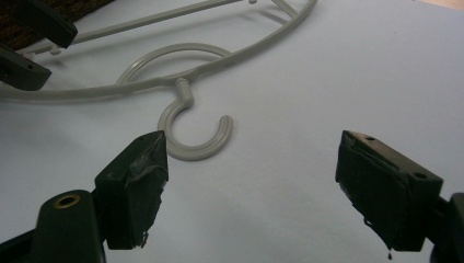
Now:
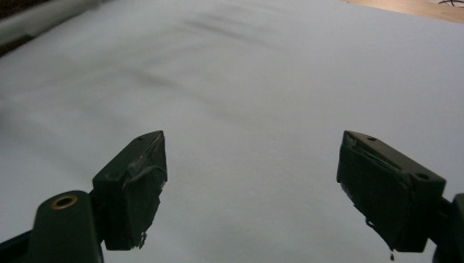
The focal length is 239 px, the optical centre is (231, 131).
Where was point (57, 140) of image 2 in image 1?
[103, 124]
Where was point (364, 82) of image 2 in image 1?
[432, 90]
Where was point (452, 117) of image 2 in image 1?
out of view
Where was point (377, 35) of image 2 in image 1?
[447, 38]
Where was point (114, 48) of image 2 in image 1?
[160, 33]
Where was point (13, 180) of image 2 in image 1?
[61, 160]
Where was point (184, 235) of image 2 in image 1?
[233, 238]
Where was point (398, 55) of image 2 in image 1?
out of view
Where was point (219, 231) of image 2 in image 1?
[271, 238]
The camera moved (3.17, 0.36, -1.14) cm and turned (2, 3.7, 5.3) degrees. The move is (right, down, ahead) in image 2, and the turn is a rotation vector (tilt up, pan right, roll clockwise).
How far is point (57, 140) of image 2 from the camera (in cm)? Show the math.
Match in image 1: (103, 124)
Lens distortion: small
With the camera's turn undone = (103, 124) rotated by (-2, -3.7, -5.3) degrees = (83, 145)
Disparity in x = 83 - 57 = 26 px
Pixels from centre = 83 - 231 = -148 px
Depth = (focal length · move right - pixels from centre · move ahead) / disparity = (239 · 3.17 - (-148) · (-1.14)) / 26 = (757.63 - 168.72) / 26 = 588.91 / 26 = 22.7 cm
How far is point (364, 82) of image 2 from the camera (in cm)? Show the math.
Match in image 1: (432, 90)
Lens distortion: small
With the camera's turn undone = (432, 90) rotated by (-2, -3.7, -5.3) degrees = (402, 84)
Disparity in x = 402 - 364 = 38 px
Pixels from centre = 402 - 231 = 171 px
Depth = (focal length · move right - pixels from centre · move ahead) / disparity = (239 · 3.17 - 171 · (-1.14)) / 38 = (757.63 - (-194.94)) / 38 = 952.57 / 38 = 25.1 cm
